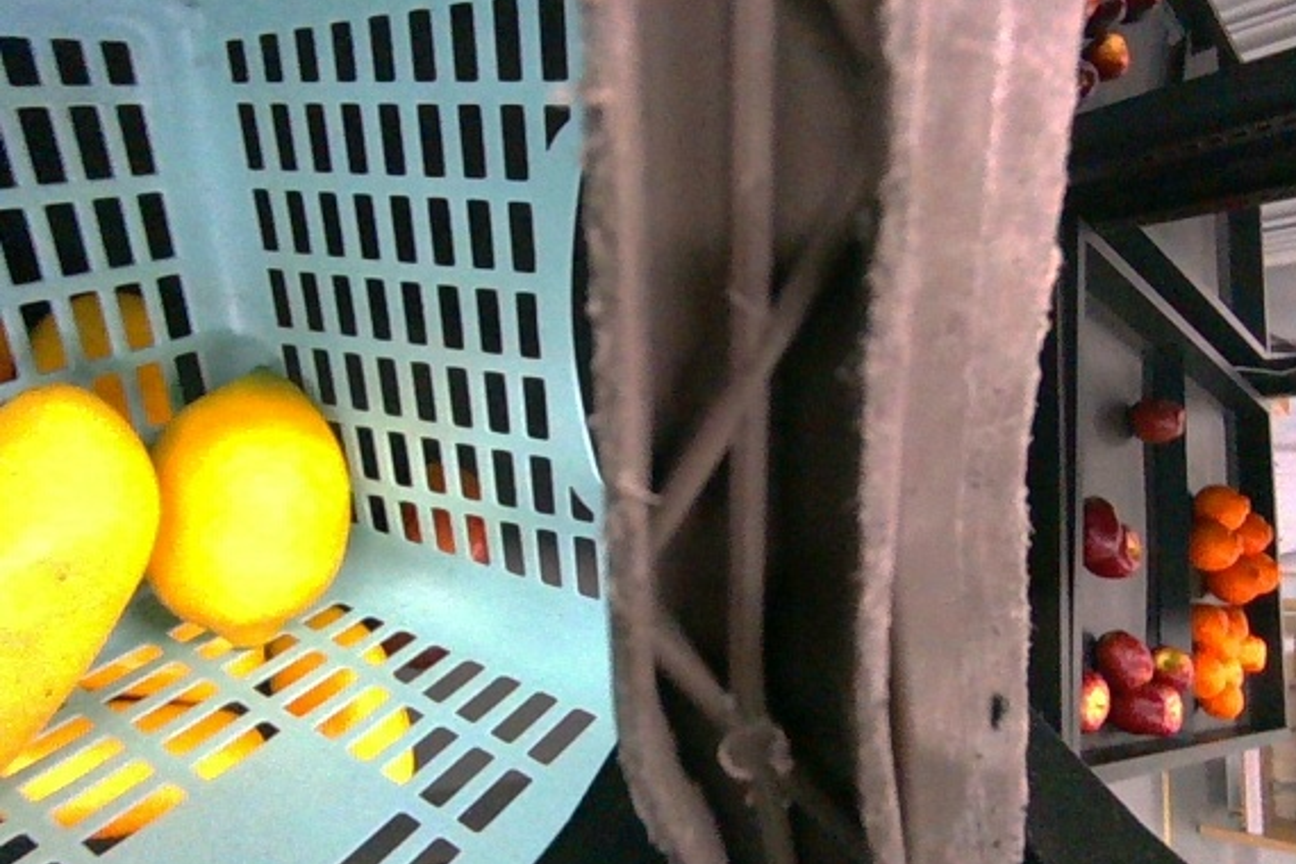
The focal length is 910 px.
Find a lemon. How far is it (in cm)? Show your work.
Pixel: (251, 458)
Endpoints: (245, 644), (255, 372)
Span in the image = √((255 − 245)² + (644 − 372)²) = 272 px
Real span ≈ 9.2 cm
Depth = focal length × real span / span in the image = 910 × 9.2 / 272 = 30.8 cm
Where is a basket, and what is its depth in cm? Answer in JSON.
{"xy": [289, 117], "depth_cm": 29.2}
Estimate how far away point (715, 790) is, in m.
0.07
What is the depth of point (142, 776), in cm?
25.8
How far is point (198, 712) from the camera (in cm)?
27.6
